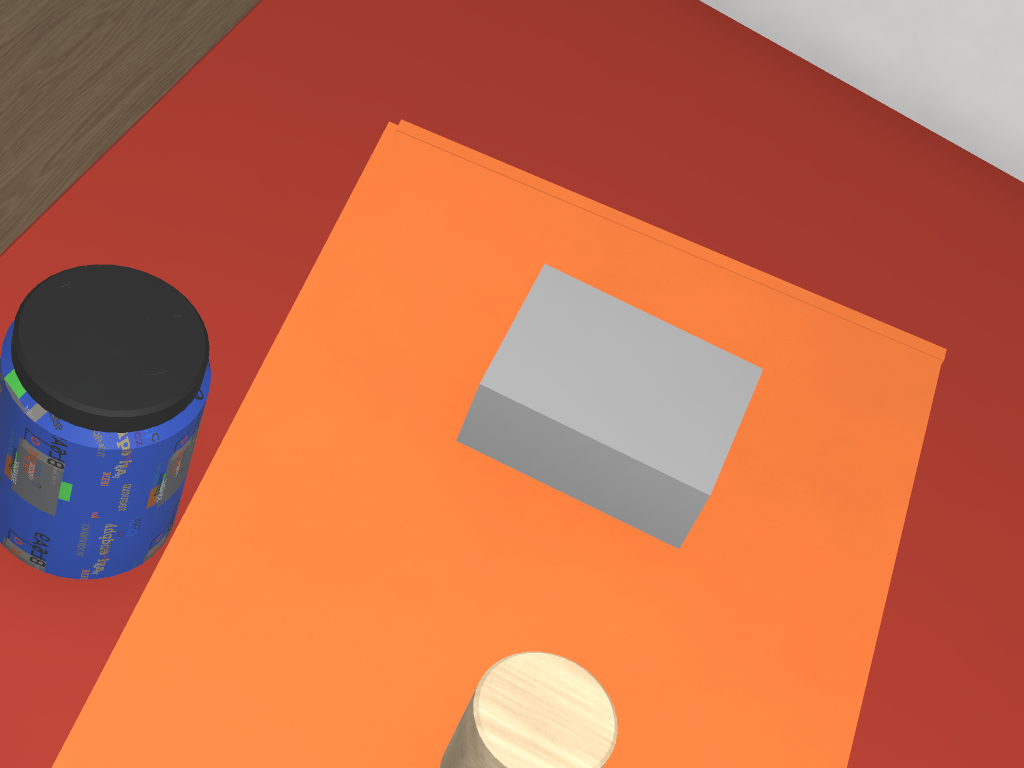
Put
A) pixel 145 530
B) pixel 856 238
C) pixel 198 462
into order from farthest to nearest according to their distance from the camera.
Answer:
pixel 856 238
pixel 198 462
pixel 145 530

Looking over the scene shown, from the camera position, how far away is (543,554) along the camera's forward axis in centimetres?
67.9

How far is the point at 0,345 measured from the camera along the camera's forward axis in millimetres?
1090

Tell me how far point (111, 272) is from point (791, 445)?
1.191 ft

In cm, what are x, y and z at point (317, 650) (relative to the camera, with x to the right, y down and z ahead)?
(-5.5, 7.6, 63.7)

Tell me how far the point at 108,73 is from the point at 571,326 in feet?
5.903

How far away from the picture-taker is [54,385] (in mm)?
926

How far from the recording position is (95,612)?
3.324 feet

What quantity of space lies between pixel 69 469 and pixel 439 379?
0.294 meters

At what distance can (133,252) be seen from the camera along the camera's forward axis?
1.148 m

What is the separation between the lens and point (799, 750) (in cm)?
66.0

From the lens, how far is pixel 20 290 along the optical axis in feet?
3.654

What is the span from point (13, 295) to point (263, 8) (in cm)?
26.5

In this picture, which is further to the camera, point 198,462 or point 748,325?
point 198,462

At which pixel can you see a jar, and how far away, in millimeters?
[98,419], 928 millimeters

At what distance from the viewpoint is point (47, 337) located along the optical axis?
3.085 feet

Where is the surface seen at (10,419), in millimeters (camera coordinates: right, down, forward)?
(-213, 15, 952)

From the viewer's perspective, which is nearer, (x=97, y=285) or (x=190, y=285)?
(x=97, y=285)
